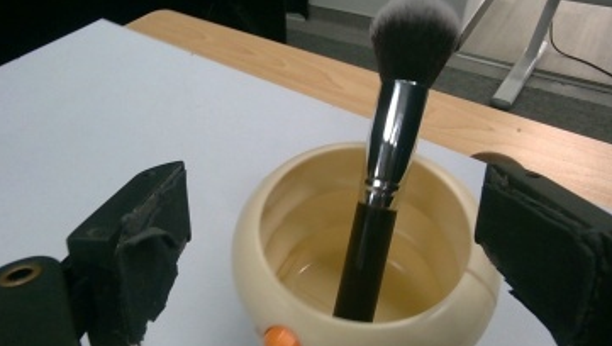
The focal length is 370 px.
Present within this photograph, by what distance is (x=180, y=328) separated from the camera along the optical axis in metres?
0.215

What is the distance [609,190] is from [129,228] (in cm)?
34.1

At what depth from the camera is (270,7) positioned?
1.335 meters

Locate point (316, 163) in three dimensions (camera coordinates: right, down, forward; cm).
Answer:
(0.4, -0.4, 16.8)

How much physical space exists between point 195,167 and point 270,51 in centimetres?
22.0

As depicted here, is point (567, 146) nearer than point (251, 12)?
Yes

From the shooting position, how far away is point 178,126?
0.342 m

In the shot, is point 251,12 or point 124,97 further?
point 251,12

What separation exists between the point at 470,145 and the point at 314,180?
0.687ft

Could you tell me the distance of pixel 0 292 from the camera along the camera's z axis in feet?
0.188

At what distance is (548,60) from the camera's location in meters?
1.446

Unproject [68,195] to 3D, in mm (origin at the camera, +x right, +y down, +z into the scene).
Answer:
(-192, 18, 291)

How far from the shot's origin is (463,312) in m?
0.118

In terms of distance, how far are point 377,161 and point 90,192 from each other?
256mm

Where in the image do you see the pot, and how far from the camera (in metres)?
(389,343), 0.114 metres

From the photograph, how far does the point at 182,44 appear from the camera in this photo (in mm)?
485

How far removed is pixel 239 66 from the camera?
1.441ft

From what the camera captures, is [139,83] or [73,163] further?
[139,83]
